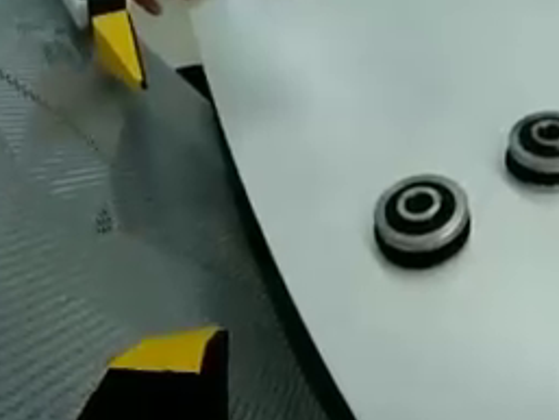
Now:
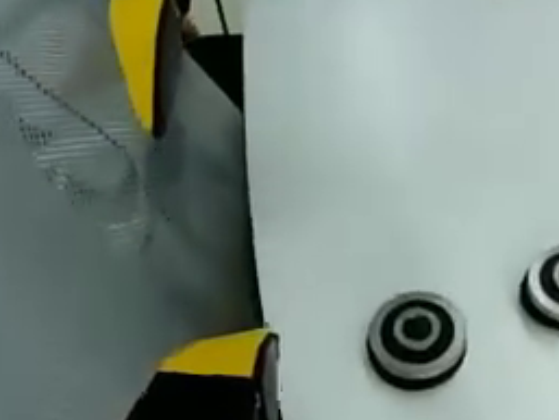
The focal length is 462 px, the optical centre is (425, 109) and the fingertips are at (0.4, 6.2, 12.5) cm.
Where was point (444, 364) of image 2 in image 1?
[451, 231]
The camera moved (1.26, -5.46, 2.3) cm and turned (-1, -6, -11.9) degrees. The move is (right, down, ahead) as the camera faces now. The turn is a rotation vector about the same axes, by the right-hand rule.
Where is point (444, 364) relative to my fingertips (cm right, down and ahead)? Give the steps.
Match in image 1: (451, 231)
Lens distortion: too large to triangulate
Depth ≈ 16.7 cm
Right of the camera ≈ 0.8 cm
Down from the camera ≈ 10.3 cm
From the fingertips = (right, down, depth) - fingertips = (0.8, 10.3, 16.7) - (0.4, 6.2, 12.5) = (0.4, 4.1, 4.2) cm
Would the fingertips close on that exact spot? no
